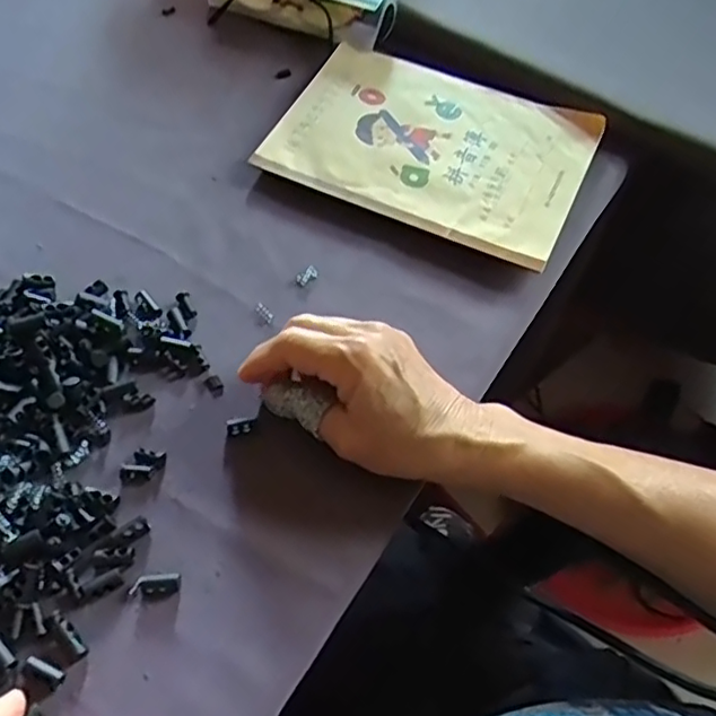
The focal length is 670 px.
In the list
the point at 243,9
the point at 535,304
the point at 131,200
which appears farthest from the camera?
the point at 243,9

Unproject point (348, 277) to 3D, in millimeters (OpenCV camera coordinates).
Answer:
(-6, -52, 428)

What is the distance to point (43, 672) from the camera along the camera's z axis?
302 mm

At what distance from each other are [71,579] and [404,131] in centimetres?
35.1

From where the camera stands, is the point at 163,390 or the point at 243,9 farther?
the point at 243,9

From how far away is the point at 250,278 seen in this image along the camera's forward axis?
1.380ft

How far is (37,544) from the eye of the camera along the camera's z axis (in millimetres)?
326

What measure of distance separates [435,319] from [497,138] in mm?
153

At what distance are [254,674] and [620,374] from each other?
539 millimetres

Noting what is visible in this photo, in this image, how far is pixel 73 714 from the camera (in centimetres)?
30.0

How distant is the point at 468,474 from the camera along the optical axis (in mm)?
328

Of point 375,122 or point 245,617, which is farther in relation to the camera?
point 375,122

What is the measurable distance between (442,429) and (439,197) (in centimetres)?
18.6

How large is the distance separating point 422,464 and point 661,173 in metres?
0.303

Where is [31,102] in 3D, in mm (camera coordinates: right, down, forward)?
(-245, -192, 503)

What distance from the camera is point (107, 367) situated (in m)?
0.379

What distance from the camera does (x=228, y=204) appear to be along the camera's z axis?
1.486 ft

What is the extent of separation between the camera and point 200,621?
319mm

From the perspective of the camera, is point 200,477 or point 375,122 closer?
point 200,477

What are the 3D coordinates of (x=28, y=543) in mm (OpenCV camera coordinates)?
(-160, 90, 325)

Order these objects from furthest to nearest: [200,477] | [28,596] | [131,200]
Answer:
[131,200] → [200,477] → [28,596]

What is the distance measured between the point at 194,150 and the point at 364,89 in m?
0.133

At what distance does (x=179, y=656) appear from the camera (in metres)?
0.311
